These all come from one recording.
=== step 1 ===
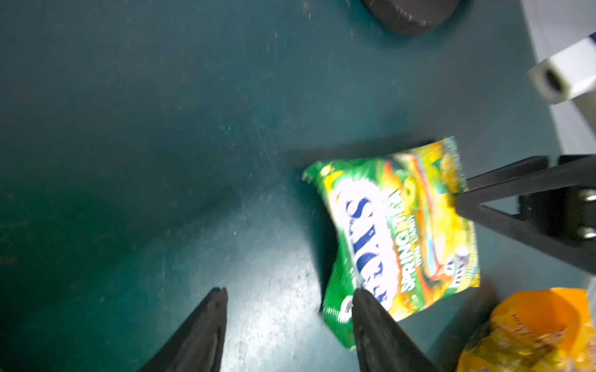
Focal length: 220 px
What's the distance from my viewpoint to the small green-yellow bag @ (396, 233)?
15.1 centimetres

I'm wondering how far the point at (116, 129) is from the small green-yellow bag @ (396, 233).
17.6 centimetres

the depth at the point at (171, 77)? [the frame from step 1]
11.8 centimetres

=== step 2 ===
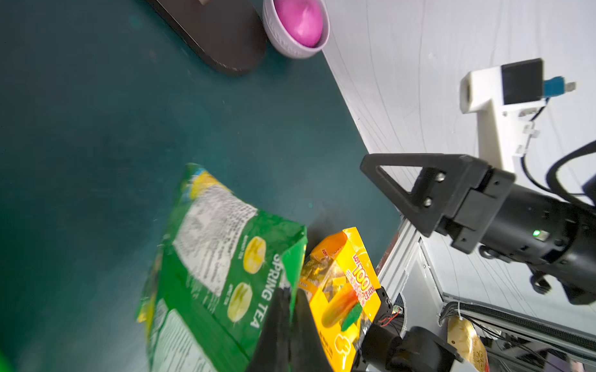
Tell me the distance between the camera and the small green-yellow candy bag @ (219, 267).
12.0 centimetres

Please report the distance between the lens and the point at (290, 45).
31.1 centimetres

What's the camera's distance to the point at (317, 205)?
39.1 centimetres

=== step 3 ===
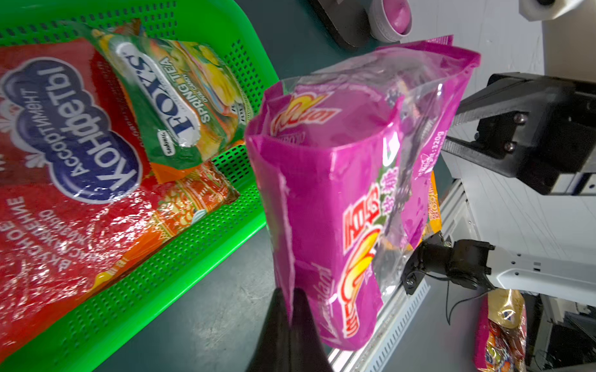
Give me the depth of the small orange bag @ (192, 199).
23.2 centimetres

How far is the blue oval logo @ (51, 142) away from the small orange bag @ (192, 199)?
11.4 centimetres

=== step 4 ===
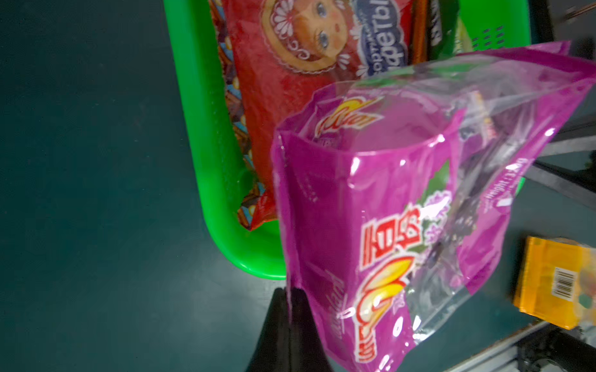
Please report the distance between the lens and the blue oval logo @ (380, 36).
18.7 centimetres

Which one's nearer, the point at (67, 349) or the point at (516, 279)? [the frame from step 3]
The point at (67, 349)

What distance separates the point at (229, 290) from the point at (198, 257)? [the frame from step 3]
12.9 centimetres

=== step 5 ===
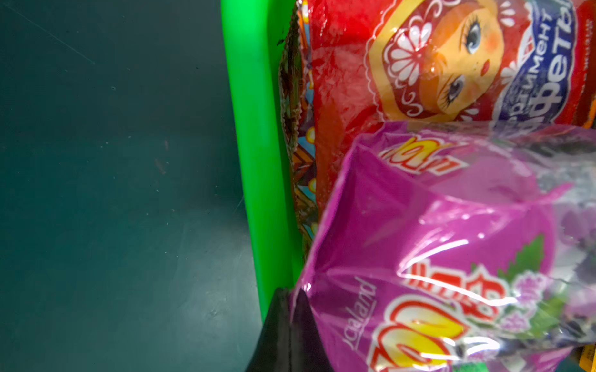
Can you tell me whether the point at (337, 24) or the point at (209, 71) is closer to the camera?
The point at (337, 24)

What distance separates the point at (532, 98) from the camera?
13.5 centimetres

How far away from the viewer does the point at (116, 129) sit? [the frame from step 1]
10.8 centimetres

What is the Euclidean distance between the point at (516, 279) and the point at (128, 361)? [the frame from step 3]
61.8 centimetres

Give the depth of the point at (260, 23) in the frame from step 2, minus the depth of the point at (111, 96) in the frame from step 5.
17.3 centimetres

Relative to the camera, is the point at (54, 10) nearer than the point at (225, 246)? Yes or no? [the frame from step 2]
No

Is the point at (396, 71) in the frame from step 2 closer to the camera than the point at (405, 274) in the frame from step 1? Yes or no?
No

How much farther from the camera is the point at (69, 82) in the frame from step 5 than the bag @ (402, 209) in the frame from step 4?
6.0 centimetres

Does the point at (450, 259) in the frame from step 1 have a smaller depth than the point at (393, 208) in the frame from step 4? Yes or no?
No

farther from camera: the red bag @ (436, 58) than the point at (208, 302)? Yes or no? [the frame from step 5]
No

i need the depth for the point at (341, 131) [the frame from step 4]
7.7 centimetres

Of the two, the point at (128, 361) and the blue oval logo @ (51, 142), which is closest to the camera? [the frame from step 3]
The blue oval logo @ (51, 142)

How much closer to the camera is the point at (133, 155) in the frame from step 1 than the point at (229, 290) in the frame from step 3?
21.0 centimetres

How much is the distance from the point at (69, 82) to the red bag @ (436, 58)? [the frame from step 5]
22.8 centimetres

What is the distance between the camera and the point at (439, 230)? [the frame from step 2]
18.0 centimetres

